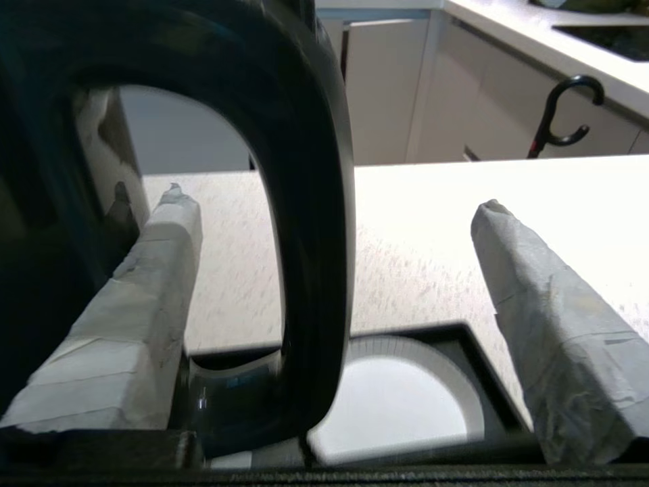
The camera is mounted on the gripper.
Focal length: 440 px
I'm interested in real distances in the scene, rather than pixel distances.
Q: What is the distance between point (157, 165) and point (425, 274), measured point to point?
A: It's about 129.4cm.
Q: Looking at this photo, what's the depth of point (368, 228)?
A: 40.2cm or so.
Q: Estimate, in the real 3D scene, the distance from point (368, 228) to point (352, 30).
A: It comes to 124.4cm.
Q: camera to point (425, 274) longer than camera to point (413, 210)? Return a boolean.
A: False
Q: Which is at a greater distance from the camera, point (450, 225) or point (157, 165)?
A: Point (157, 165), I'd say.
